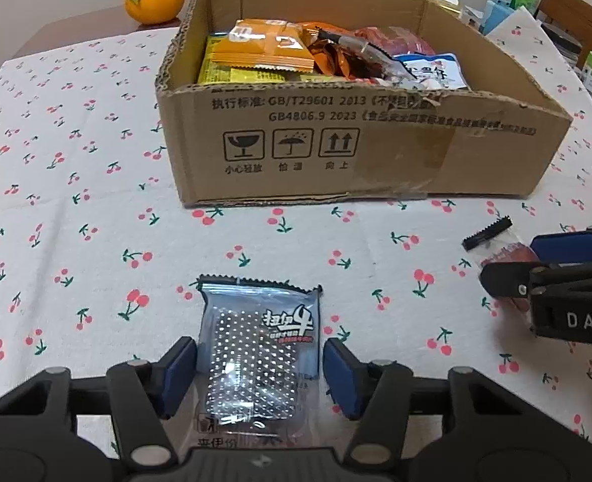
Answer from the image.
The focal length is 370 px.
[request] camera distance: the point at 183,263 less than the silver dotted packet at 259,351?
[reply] Nope.
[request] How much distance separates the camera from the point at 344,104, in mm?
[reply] About 168 mm.
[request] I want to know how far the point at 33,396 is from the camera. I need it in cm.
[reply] About 6.8 cm.
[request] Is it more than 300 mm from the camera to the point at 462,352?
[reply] Nope.
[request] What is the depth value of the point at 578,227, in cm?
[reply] About 23.6 cm.
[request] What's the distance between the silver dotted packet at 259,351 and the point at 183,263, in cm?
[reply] About 7.0 cm.
